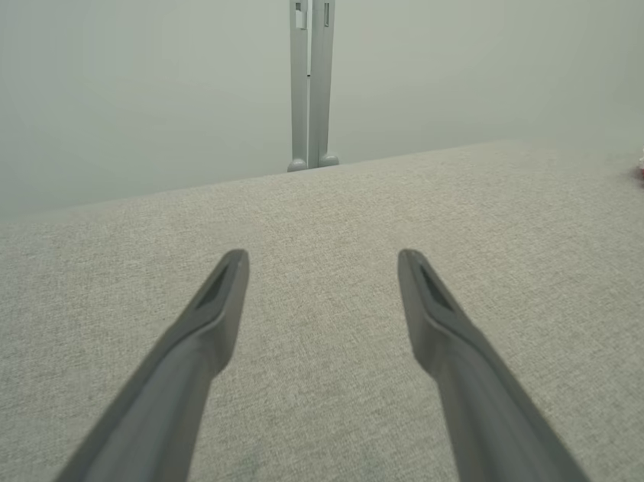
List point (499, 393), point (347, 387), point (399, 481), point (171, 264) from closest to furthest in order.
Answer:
point (499, 393) → point (399, 481) → point (347, 387) → point (171, 264)

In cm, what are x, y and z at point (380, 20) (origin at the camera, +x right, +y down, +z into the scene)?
(10.3, -38.9, 65.3)

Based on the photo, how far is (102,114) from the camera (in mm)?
546

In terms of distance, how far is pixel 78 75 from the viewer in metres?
0.508

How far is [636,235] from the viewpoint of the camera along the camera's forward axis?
29.7cm

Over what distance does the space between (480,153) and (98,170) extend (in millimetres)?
566

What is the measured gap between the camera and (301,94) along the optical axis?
665 mm

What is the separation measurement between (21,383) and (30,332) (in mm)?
34

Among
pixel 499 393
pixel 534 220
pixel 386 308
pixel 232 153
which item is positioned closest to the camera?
pixel 499 393

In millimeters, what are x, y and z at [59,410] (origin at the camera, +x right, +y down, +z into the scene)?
(-116, 75, 158)

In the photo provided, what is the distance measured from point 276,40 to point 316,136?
0.188 m

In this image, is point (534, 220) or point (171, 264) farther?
point (534, 220)

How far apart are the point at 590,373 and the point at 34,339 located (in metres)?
0.287

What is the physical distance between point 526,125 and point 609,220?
2.350 ft

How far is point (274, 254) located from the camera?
0.838 feet

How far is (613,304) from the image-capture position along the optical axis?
22.8 centimetres

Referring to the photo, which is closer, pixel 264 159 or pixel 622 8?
pixel 264 159

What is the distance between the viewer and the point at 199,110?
60.5 cm

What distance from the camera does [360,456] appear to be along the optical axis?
15.0 cm

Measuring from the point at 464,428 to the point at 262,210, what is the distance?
0.263 meters

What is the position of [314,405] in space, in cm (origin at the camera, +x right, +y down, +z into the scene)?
(-0.3, 7.4, 16.6)

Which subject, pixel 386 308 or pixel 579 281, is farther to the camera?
pixel 579 281

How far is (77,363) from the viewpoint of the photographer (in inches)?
7.01
